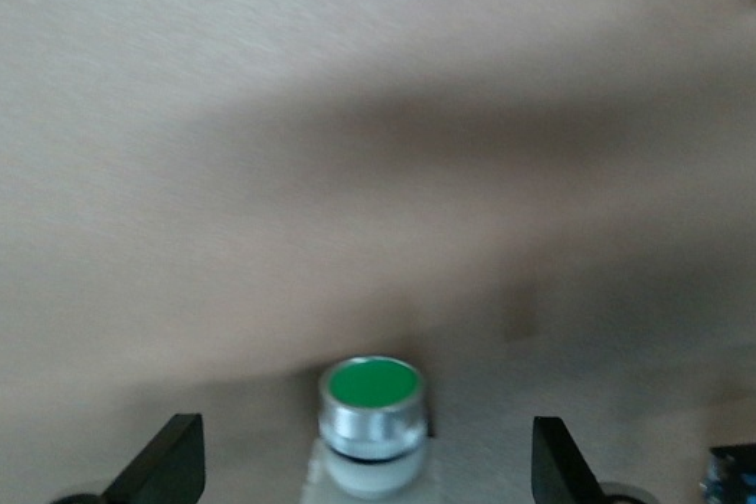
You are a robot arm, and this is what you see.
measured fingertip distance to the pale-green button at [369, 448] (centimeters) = 2.0
